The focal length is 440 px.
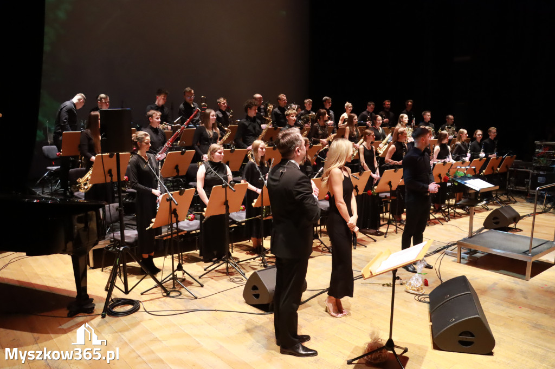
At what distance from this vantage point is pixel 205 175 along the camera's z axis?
607cm

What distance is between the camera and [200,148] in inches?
302

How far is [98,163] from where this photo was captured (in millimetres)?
5770

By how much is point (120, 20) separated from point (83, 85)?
5.78 ft

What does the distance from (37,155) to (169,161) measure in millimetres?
4063

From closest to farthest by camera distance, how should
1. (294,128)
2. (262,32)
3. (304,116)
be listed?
(294,128) → (304,116) → (262,32)

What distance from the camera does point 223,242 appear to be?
6156mm

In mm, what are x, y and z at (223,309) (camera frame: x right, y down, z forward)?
(-588, 1363, 4754)

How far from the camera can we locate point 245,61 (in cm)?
1236

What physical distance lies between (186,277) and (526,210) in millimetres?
8163

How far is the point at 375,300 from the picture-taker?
498 centimetres

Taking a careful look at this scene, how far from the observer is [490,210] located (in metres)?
9.91

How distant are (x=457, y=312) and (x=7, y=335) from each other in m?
4.22

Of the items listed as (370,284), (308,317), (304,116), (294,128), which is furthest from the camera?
(304,116)

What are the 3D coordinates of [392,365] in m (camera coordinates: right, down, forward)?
(0.97, 1.52, 3.66)

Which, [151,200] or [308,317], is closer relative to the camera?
[308,317]

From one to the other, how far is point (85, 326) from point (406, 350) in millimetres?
3069

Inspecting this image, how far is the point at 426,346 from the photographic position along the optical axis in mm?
3980

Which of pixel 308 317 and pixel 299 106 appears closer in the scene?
pixel 308 317

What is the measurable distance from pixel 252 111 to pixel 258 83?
435 cm

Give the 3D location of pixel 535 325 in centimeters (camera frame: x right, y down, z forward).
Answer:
(262, 143, 442)

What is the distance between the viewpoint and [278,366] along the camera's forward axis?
3.63 meters

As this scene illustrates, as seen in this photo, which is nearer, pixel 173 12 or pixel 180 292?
pixel 180 292
